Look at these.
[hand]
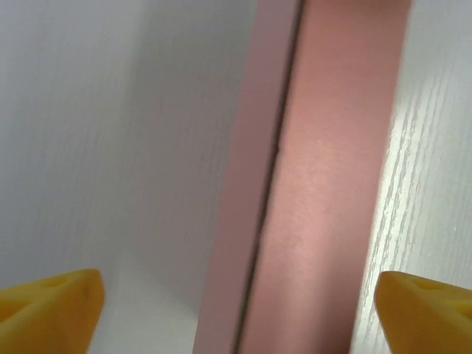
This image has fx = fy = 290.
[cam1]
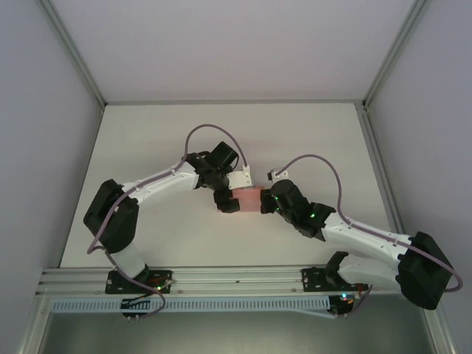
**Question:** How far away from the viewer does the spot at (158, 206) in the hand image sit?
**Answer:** roughly 7.0 in

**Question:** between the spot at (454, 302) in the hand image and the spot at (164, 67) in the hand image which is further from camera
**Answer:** the spot at (164, 67) in the hand image

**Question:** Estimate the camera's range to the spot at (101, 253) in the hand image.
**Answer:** roughly 7.2 in

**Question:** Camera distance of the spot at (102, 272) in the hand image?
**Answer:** roughly 7.2 in

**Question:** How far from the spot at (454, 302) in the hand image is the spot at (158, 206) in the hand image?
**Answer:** roughly 5.9 in

